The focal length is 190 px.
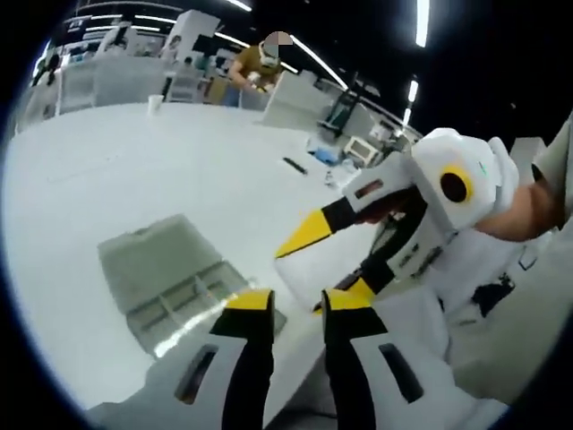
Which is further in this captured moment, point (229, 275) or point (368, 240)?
point (368, 240)

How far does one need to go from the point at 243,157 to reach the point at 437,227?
0.593m

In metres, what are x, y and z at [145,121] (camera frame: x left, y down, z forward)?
(0.577, -0.338, 0.505)

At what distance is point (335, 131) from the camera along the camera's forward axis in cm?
195.6

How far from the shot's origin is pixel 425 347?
5.89 inches

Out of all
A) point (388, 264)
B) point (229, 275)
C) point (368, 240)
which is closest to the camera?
point (388, 264)

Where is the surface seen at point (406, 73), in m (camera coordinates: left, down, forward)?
(-2.565, -3.111, 2.942)

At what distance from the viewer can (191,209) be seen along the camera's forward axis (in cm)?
33.3

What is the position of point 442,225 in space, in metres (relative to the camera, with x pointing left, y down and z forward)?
(-0.122, 0.013, 0.122)

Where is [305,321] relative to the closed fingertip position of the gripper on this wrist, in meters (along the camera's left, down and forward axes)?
(-0.020, 0.128, 0.142)

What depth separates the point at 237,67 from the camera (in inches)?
44.98

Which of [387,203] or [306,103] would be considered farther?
[306,103]

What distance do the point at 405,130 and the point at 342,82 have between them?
2.327 meters

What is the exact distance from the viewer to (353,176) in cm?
106.9

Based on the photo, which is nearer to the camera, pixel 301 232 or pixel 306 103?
pixel 301 232

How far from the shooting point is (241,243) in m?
0.334

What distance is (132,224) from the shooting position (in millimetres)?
235

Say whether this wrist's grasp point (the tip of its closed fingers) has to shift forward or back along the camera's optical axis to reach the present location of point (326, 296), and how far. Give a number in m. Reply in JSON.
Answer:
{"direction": "back", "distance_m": 0.024}

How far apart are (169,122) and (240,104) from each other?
82.6 centimetres

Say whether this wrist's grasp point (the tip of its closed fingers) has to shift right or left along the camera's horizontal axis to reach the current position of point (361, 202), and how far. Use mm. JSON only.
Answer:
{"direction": "right", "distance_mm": 54}

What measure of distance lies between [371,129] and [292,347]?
6.031m

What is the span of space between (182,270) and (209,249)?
57 mm

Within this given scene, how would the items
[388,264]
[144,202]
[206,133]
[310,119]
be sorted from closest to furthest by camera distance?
[388,264], [144,202], [206,133], [310,119]

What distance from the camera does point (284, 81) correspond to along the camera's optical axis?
93.2 cm

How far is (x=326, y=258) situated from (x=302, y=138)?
3.355 feet

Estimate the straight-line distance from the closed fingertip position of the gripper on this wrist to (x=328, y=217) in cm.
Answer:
5.5

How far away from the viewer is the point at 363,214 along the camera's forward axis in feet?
0.484
